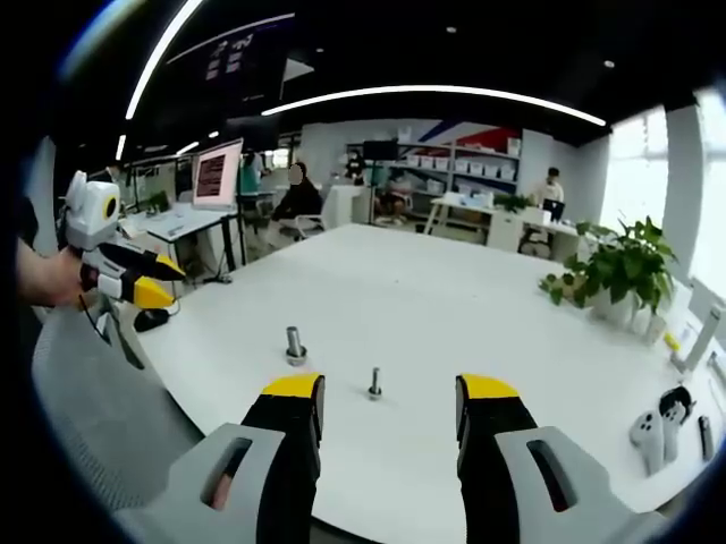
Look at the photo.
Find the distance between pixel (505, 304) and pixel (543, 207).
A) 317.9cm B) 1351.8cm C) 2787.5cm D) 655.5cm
A
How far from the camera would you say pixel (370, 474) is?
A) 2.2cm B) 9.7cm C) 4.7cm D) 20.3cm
D
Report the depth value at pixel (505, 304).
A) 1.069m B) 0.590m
B
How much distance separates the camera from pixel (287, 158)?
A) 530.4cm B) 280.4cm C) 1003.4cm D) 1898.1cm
A
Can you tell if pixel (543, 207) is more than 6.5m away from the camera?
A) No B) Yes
A
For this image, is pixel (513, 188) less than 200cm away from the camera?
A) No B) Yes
A
